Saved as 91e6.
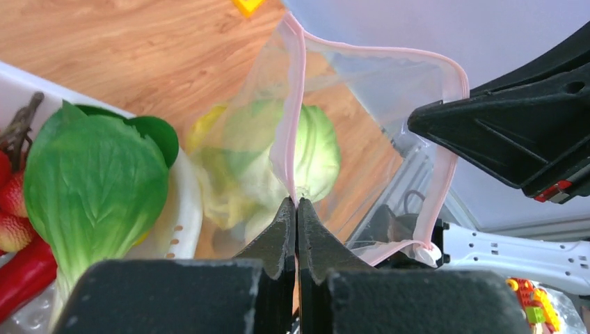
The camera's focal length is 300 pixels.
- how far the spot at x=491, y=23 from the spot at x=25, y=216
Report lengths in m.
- Around 0.678 m.
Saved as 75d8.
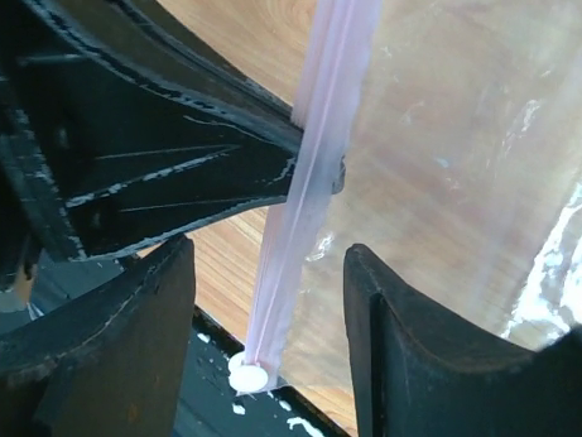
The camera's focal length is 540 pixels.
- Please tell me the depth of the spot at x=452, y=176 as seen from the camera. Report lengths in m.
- Around 0.249 m.
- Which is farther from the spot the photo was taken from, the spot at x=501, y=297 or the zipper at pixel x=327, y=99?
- The spot at x=501, y=297.
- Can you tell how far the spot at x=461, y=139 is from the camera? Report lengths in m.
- Around 0.247 m.
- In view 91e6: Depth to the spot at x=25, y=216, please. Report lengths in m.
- Around 0.256 m.
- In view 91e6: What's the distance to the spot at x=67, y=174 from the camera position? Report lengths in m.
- Around 0.222 m.
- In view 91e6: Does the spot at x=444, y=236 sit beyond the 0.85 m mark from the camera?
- No.
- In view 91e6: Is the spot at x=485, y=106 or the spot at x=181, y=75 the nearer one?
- The spot at x=485, y=106.
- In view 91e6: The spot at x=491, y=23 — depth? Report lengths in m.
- Around 0.504 m.
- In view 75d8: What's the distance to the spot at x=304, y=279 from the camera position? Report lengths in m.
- Around 0.281 m.
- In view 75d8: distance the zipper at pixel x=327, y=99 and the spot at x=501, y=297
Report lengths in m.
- Around 0.146 m.
